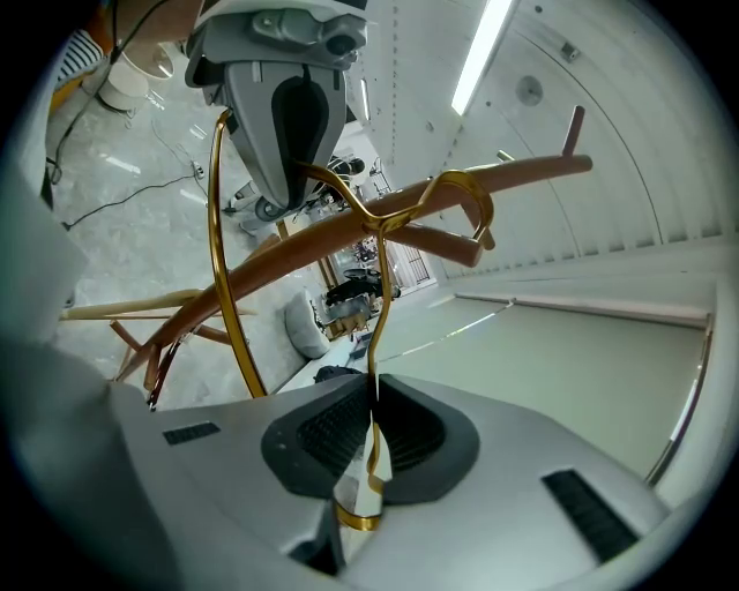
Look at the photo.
Operator: So how far away from us is the spot at (442,148) in this picture?
Robot: It's 2.12m away.
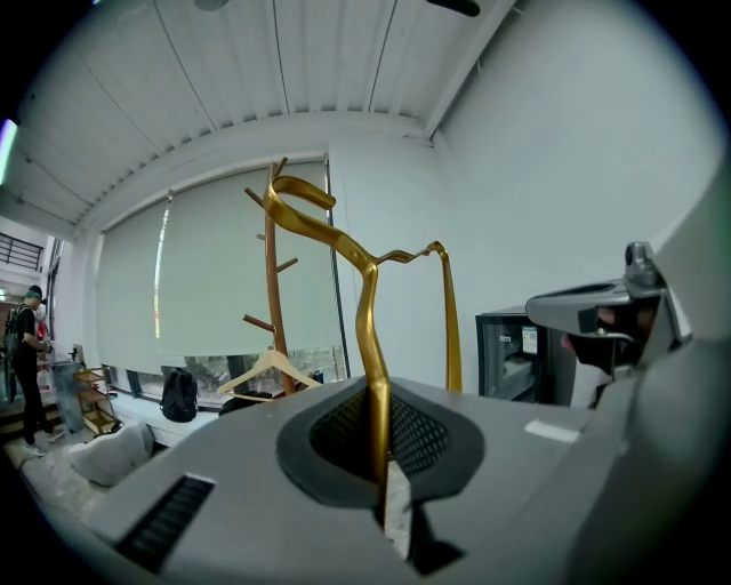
Operator: So how far away from us is the spot at (334,153) in this picture?
Robot: It's 1.16m away.
